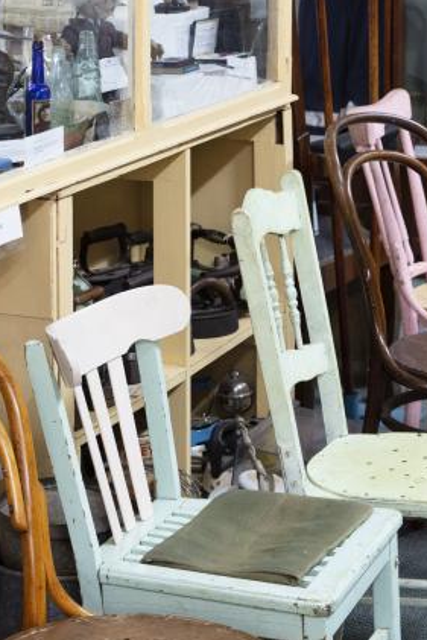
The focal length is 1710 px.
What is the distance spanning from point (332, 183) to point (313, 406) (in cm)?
114

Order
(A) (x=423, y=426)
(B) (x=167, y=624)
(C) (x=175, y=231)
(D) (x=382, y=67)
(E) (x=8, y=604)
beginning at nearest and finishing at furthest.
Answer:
(B) (x=167, y=624) → (E) (x=8, y=604) → (C) (x=175, y=231) → (A) (x=423, y=426) → (D) (x=382, y=67)

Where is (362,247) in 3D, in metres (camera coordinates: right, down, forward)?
(0.30, -0.15, 3.47)

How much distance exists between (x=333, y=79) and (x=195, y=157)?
6.53ft

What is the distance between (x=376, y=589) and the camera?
2.84m

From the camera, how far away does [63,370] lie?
2.57 meters

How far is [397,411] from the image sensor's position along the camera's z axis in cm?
466

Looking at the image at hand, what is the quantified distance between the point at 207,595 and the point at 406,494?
53 cm

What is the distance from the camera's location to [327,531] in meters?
2.70

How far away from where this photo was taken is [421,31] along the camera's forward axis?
243 inches

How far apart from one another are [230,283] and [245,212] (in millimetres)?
914

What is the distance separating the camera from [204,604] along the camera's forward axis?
2536 mm

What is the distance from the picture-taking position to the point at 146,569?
259cm

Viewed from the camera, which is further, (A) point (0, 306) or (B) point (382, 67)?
(B) point (382, 67)

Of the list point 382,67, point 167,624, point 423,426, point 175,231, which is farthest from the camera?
point 382,67

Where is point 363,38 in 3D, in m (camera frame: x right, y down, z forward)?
(0.53, -0.99, 6.00)

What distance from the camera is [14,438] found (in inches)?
94.0

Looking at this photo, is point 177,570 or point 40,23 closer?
point 177,570

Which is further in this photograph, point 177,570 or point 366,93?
point 366,93

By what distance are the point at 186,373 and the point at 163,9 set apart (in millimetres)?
750

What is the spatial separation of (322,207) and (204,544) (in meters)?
2.53

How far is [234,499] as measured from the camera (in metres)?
2.85

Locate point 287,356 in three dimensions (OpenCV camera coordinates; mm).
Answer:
(131, 63, 3042)
